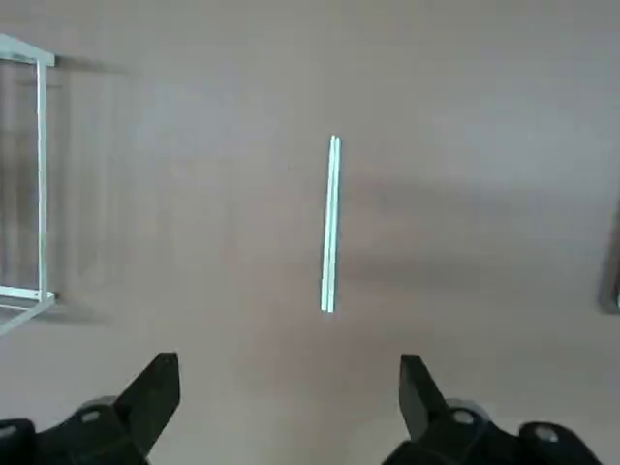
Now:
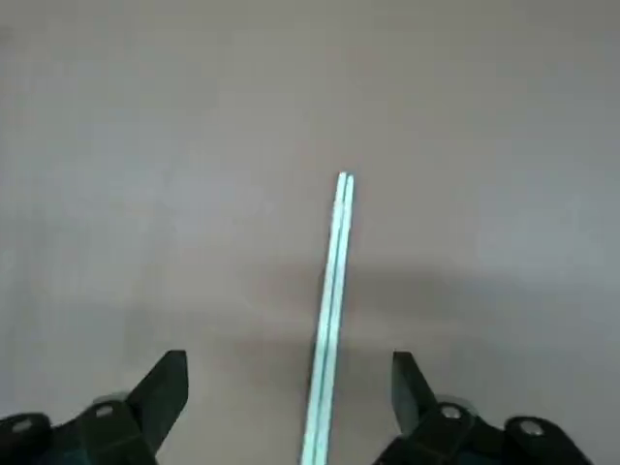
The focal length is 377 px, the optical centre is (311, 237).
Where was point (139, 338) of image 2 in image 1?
[234, 232]
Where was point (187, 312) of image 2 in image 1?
[258, 217]
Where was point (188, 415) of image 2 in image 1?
[264, 269]
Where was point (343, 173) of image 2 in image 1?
[333, 136]
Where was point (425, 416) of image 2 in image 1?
on the gripper
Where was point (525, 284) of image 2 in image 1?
[439, 189]
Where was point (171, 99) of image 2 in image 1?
[236, 100]
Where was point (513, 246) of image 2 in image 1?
[432, 168]
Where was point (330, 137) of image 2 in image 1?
[327, 114]
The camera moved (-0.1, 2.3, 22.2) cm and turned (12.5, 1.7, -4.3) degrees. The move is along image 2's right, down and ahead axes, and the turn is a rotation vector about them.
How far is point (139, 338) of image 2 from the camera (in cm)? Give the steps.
Same point in image 1: (234, 232)
Lens distortion: small
Without the rotation = (234, 232) rotated by (-12.5, -1.7, 4.3) degrees = (218, 309)
Disparity in x = 218 − 139 = 79 px
Pixels from centre = 218 − 311 = -93 px
Depth = (focal length × move right − pixels from centre × move ahead) / disparity = (377 × (-0.1) − (-93) × 22.2) / 79 = (-37.7 − (-2064.6)) / 79 = 2026.9 / 79 = 25.7 cm
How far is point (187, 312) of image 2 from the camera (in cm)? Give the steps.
Same point in image 1: (258, 217)
Lens distortion: small
Without the rotation = (258, 217) rotated by (-12.5, -1.7, 4.3) degrees = (244, 295)
Disparity in x = 244 − 187 = 57 px
Pixels from centre = 244 − 311 = -67 px
Depth = (focal length × move right − pixels from centre × move ahead) / disparity = (377 × (-0.1) − (-67) × 22.2) / 57 = (-37.7 − (-1487.4)) / 57 = 1449.7 / 57 = 25.4 cm
